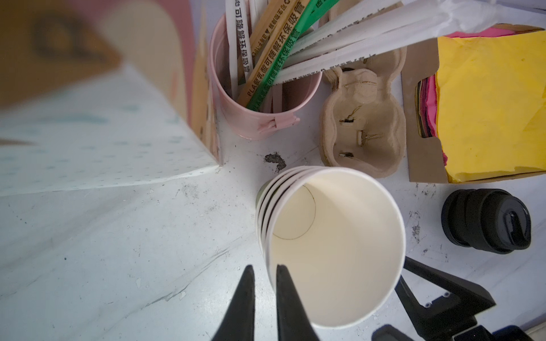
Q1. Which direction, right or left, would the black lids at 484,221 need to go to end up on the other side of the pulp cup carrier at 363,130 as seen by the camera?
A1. left

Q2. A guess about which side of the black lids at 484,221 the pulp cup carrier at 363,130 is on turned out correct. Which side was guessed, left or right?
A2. left

